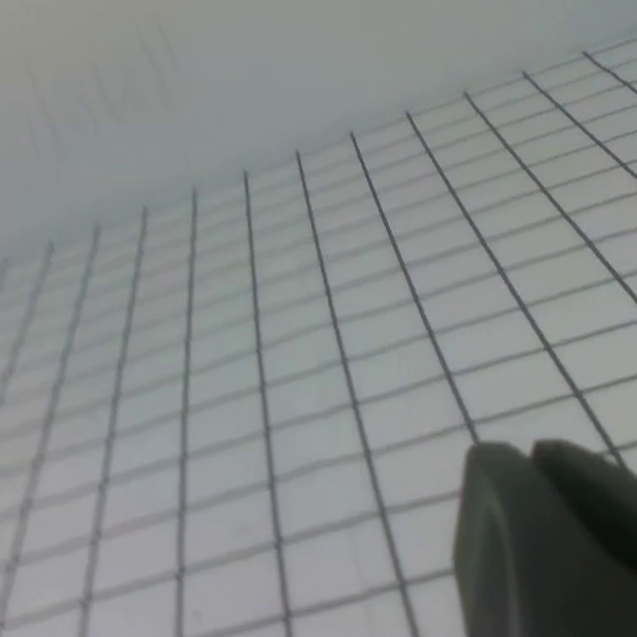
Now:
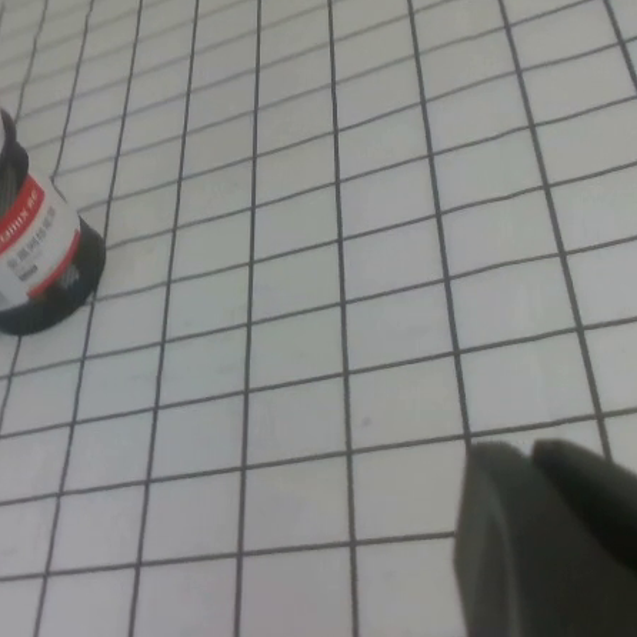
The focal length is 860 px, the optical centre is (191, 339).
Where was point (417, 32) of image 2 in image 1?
[258, 300]
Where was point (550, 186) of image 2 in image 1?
[358, 403]
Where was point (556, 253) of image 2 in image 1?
[362, 453]
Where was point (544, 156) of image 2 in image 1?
[354, 382]
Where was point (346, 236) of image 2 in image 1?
[189, 454]
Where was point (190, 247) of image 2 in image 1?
[49, 477]
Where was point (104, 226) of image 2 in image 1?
out of view
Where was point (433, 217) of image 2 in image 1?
[263, 437]
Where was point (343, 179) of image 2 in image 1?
[190, 411]
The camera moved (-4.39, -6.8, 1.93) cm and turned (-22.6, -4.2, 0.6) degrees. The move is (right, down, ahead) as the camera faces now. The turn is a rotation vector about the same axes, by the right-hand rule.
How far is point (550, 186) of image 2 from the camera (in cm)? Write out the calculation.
In image 1: (358, 403)
Lens distortion: small
Without the rotation = (358, 403) rotated by (22.6, 4.2, -0.6) degrees = (435, 49)
Disparity in y = 49 - 186 = -137 px
Pixels from centre = 49 - 339 = -290 px
Depth = (focal length × move down - pixels from centre × move ahead) / disparity = (860 × (-6.8) - (-290) × 1.93) / (-137) = (-5848 - (-559.7)) / (-137) = -5288.3 / (-137) = 38.6 cm
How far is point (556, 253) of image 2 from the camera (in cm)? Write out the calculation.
In image 1: (362, 453)
Lens distortion: small
Without the rotation = (362, 453) rotated by (22.6, 4.2, -0.6) degrees = (434, 104)
Disparity in y = 104 - 253 = -149 px
Pixels from centre = 104 - 339 = -235 px
Depth = (focal length × move down - pixels from centre × move ahead) / disparity = (860 × (-6.8) - (-235) × 1.93) / (-149) = (-5848 - (-453.55)) / (-149) = -5394.45 / (-149) = 36.2 cm
